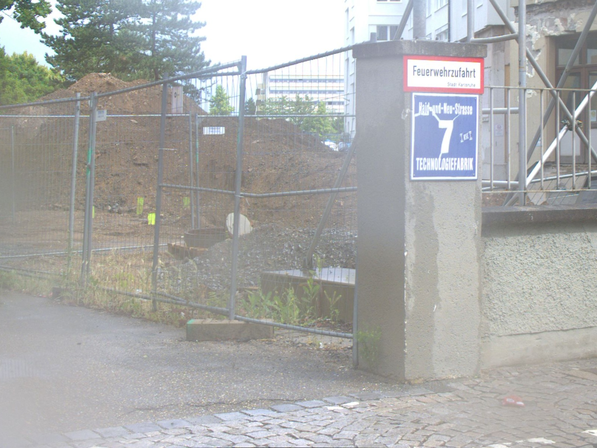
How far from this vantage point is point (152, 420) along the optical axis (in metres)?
6.59

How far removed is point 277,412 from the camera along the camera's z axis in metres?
6.84

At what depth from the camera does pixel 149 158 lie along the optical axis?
3067 cm

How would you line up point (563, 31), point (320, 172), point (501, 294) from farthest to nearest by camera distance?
point (563, 31)
point (320, 172)
point (501, 294)

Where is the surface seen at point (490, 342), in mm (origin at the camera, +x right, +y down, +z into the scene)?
(1136, 697, 7604)

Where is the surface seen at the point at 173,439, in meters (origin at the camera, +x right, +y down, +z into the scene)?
(-0.61, 1.04, 6.21)

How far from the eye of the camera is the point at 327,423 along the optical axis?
256 inches

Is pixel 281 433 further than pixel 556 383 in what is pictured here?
No

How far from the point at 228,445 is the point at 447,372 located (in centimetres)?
185

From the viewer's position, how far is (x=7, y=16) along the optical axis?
101 ft

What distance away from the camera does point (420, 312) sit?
7.28 m

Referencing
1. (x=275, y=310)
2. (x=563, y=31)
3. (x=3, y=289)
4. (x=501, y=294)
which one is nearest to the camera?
(x=501, y=294)

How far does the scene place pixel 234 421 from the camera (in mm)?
6516

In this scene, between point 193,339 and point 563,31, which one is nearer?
point 193,339

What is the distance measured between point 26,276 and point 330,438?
310 inches

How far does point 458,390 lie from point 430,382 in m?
0.18

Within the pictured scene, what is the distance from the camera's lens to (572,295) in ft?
26.4

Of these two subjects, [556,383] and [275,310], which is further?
[275,310]

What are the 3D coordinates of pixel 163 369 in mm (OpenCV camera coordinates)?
(-845, 909, 8009)

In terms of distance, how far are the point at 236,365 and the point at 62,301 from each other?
4.15 m

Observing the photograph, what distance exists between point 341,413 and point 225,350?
1.97 m

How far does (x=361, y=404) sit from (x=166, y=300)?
12.8ft

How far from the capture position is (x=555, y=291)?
26.2ft
